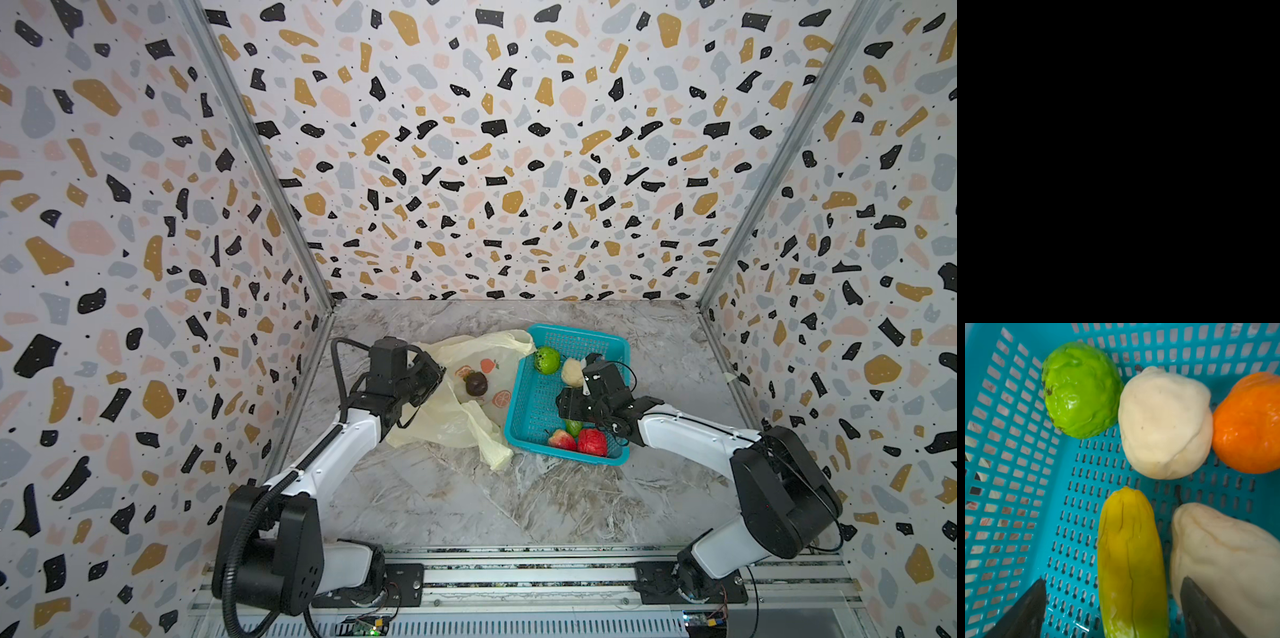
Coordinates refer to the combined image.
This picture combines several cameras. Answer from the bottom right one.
> how far sideways is the teal basket @ 992,503 from the tool tip
Measure in centimetres.
Lining my fingers up with the teal basket @ 992,503 takes a sideways move of 9.9 cm left.
> Please estimate the fingertips' distance from the yellow-green mango @ 1129,565. Measure in centimetres.
From the end effector fingertips to the yellow-green mango @ 1129,565 it is 1.9 cm.
> What advance is still needed to bring the fingertips level with the teal basket @ 992,503 in centimetres?
The approach-axis offset between the TCP and the teal basket @ 992,503 is 6.7 cm.
